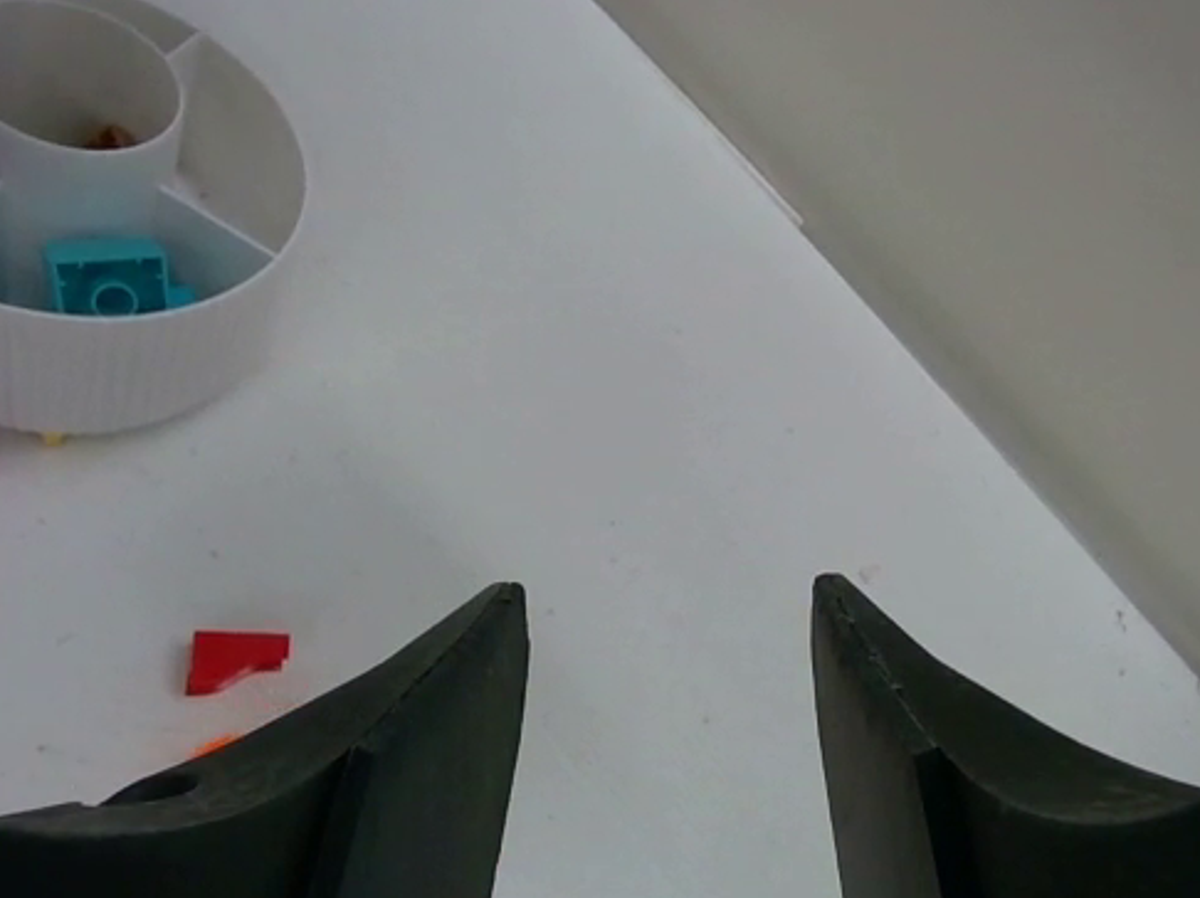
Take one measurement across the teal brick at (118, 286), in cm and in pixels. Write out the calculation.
Physical size: about 2.4 cm
Edge pixels: (118, 238), (118, 314)
Size in pixels = 314 - 238 = 76 px
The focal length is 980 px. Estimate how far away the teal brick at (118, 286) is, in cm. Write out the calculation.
Depth = focal length * physical size / size in pixels = 980 * 2.4 / 76 = 30.9 cm
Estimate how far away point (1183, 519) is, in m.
0.657
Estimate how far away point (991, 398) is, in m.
0.687
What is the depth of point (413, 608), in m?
0.398
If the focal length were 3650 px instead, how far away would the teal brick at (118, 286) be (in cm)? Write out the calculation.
Depth = focal length * physical size / size in pixels = 3650 * 2.4 / 76 = 115.3 cm
